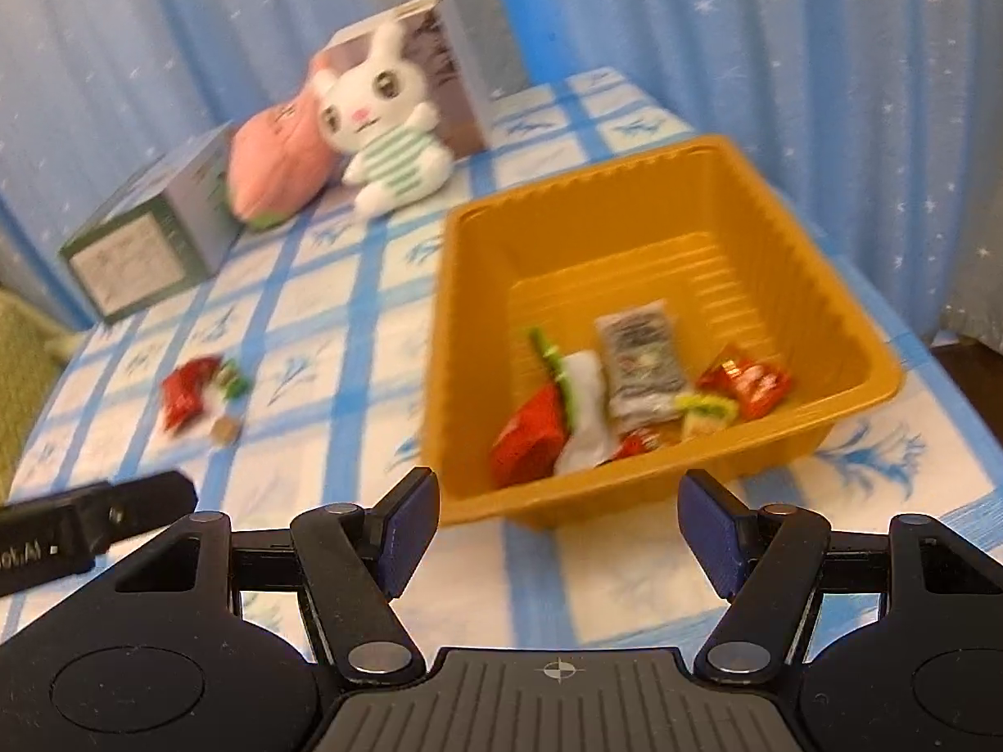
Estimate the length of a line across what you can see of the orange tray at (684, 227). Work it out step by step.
Actual span ~ 21.7 cm
Edges: (427, 385), (837, 275)
Span in pixels = sqrt((837 - 427)**2 + (385 - 275)**2) = 424 px
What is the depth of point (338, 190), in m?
0.748
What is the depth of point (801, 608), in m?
0.066
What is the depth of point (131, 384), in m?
0.540
